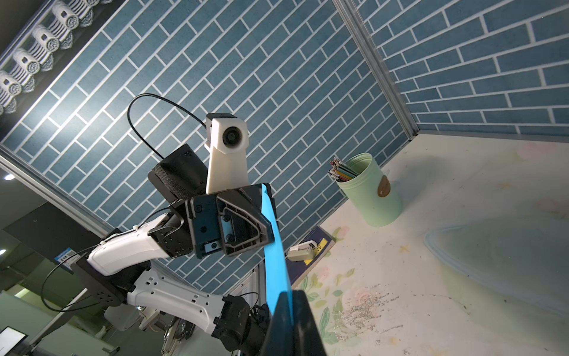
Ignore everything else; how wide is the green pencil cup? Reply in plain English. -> It measures about 0.099 m.
